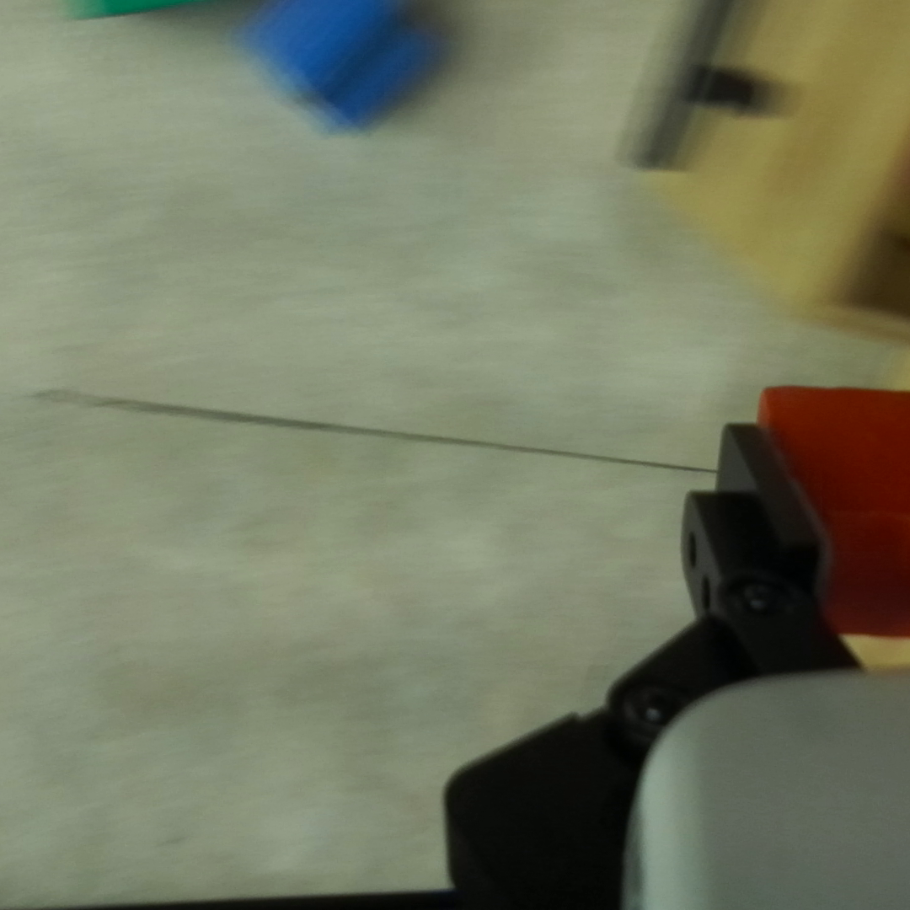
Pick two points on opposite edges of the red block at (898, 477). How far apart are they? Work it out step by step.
Real size ~ 4.0 cm
Opposite edges: (894, 636), (901, 391)
Apparent size = sqrt((901 - 894)**2 + (636 - 391)**2) = 245 px
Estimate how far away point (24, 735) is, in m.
0.417
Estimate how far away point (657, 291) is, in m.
0.366
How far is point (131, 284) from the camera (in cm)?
32.2
